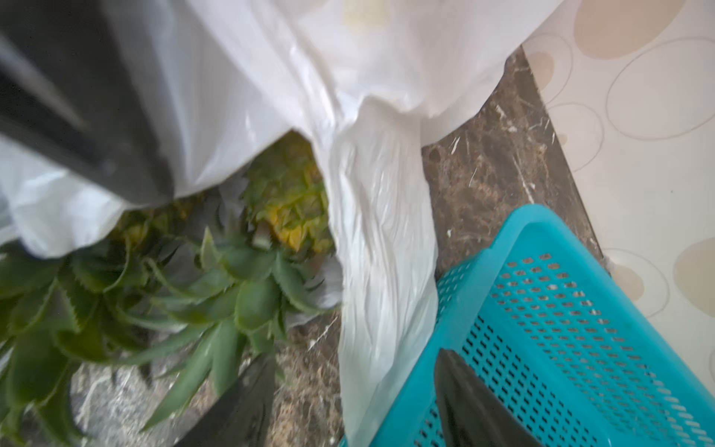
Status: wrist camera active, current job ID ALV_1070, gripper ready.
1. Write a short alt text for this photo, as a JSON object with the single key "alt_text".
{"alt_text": "A gripper's view of white plastic above spiky-leaved pineapples, beside a turquoise basket"}
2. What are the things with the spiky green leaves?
Pineapples
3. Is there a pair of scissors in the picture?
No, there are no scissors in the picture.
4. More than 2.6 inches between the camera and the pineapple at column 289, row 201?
Yes
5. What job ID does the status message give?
The job ID given is ALV_1070.
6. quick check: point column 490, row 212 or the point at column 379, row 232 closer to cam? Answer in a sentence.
Comparing how far point column 490, row 212 and the point at column 379, row 232 are from the camera, the nearer is the point at column 379, row 232.
